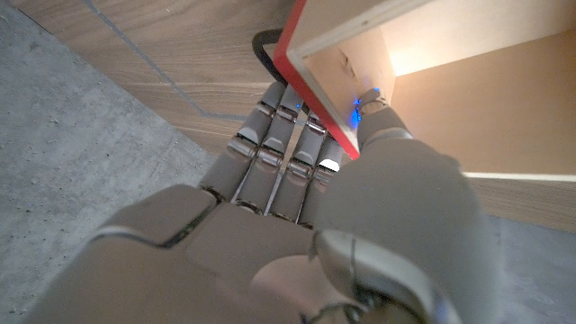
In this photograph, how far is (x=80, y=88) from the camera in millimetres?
446

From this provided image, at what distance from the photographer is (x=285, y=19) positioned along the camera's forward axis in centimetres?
20.3

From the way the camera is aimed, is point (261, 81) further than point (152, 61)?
No

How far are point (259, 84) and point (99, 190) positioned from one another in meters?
0.505

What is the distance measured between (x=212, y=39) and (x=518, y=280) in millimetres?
630

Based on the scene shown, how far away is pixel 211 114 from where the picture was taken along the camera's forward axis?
1.515 ft

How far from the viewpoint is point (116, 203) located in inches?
21.17

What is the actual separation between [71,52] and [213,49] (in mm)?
396

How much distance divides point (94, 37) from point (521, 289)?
2.834 ft

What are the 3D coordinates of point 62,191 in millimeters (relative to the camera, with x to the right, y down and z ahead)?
(-510, 45, 446)

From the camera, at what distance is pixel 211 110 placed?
44.7cm

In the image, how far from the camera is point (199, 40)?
0.271 m

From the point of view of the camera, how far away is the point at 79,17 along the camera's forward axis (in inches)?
12.43

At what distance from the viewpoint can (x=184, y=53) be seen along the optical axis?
12.02 inches

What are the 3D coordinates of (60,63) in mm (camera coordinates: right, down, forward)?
(-479, -203, 415)

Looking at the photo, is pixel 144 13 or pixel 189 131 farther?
pixel 189 131

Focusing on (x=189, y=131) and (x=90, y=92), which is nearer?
(x=90, y=92)

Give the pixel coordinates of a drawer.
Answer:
(432, 99)
